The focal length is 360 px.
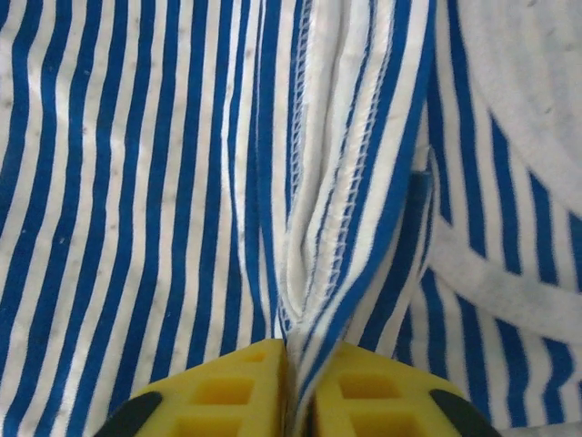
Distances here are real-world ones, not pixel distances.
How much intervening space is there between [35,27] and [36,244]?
84 millimetres

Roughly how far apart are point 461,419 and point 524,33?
0.388 ft

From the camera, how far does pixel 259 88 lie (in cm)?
11.4

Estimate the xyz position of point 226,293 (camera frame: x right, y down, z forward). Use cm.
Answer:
(-2.2, 2.5, 12.0)

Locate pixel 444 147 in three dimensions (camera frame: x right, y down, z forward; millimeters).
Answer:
(48, -23, 113)

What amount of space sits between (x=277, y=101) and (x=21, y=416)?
0.143 metres

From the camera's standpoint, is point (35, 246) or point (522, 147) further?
point (35, 246)

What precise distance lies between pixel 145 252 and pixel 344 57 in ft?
0.300

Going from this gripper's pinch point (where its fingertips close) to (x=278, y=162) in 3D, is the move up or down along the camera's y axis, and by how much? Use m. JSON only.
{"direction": "up", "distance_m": 0.053}

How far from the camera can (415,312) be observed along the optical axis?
0.366ft

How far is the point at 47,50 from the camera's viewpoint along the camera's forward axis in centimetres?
13.6

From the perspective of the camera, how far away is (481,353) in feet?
0.360

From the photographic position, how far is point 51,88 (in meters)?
0.135

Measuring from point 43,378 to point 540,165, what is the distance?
184 mm

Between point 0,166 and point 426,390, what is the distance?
0.158 metres

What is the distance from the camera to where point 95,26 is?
13.4cm

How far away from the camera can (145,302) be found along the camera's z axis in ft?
0.408

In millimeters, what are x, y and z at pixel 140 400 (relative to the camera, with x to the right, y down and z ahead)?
(-27, 32, 62)

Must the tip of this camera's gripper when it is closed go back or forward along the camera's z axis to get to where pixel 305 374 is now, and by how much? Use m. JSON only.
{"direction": "back", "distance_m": 0.021}

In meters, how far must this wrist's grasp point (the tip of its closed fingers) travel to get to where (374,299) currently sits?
0.029

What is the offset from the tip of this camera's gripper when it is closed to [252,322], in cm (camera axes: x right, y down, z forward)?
(-1.4, -0.1, 2.4)

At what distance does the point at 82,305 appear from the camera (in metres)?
0.128

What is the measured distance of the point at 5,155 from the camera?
0.435 feet

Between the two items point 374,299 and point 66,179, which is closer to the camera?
point 374,299
